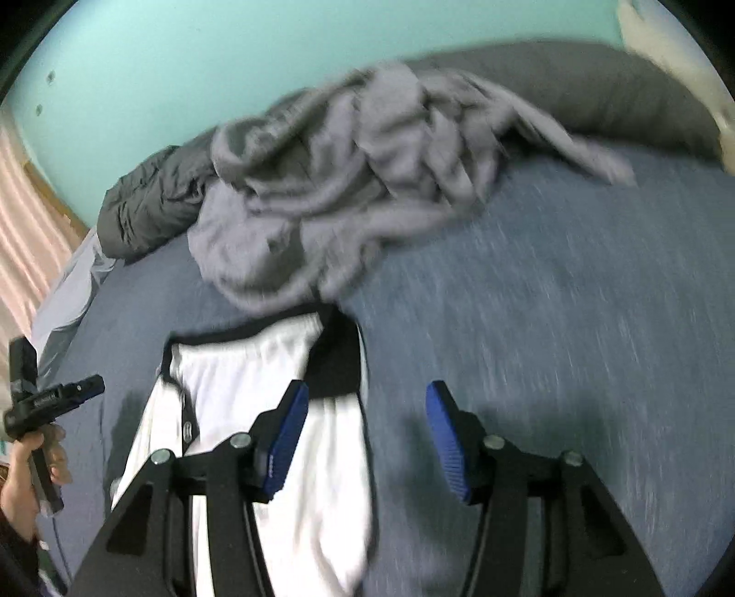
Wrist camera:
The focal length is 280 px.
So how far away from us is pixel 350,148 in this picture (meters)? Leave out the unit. 0.271
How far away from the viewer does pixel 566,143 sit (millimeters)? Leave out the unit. 275
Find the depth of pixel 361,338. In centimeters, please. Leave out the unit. 25.2
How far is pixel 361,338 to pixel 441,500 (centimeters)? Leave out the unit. 15.2
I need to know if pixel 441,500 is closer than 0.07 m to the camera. No
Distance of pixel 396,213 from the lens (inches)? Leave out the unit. 11.5
